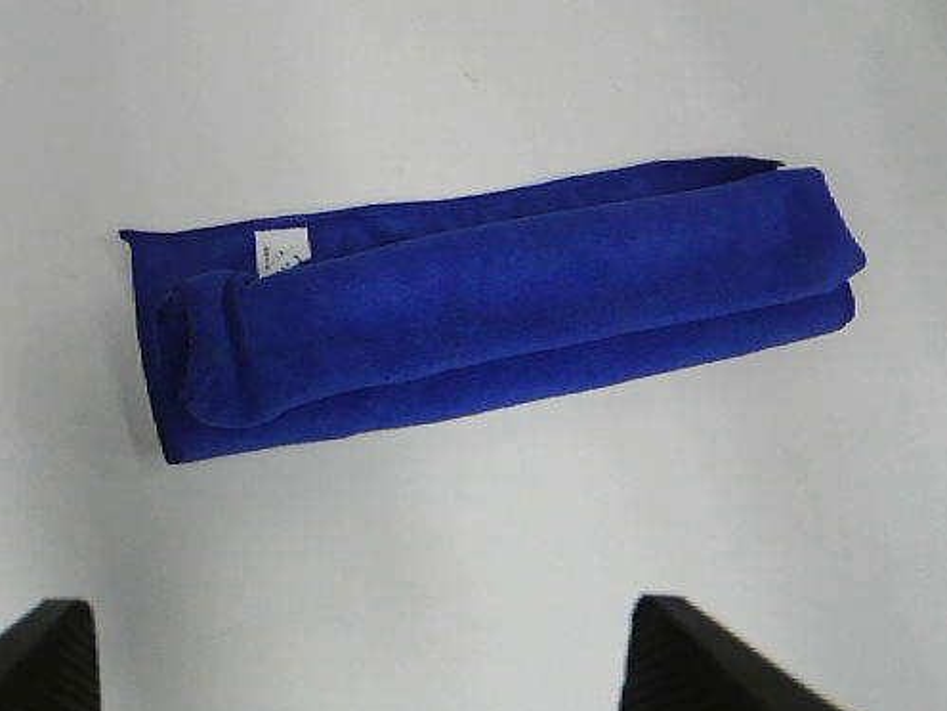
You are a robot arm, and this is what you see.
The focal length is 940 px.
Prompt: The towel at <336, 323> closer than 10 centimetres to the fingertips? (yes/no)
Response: No.

